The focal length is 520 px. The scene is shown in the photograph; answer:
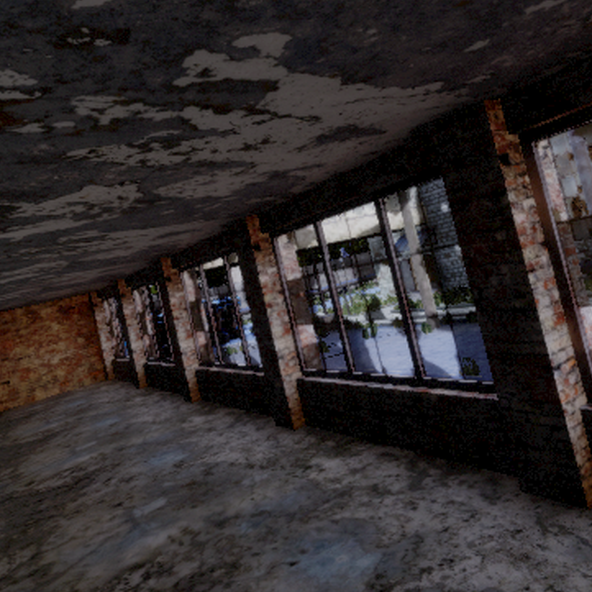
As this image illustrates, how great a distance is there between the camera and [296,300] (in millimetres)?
8080

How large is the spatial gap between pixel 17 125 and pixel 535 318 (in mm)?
3618

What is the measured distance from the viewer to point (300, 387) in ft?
25.9

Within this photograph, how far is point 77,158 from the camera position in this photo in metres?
3.18

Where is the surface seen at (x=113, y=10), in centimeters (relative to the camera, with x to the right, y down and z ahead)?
(-59, -94, 166)

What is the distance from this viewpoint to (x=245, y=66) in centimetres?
231

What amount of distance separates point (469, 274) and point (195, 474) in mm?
4589

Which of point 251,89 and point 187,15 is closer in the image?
point 187,15

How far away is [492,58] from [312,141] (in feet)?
5.05

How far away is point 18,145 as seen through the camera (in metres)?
2.74

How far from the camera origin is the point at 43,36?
5.70ft

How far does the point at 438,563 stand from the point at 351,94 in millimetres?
3283

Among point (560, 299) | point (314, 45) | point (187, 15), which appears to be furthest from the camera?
point (560, 299)

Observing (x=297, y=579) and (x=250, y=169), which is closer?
(x=297, y=579)

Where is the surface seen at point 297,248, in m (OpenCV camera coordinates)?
(0.16, -2.52, 26.52)

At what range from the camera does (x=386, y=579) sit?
390 cm

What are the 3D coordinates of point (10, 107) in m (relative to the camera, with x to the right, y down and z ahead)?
(-1.22, -0.82, 2.25)

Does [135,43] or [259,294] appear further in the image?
[259,294]

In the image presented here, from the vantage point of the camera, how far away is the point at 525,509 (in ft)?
14.0

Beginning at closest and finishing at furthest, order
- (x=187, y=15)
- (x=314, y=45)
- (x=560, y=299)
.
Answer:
(x=187, y=15)
(x=314, y=45)
(x=560, y=299)

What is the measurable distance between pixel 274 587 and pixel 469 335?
14733 millimetres

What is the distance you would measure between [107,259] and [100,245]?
2.24 metres

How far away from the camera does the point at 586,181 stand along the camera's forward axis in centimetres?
2116
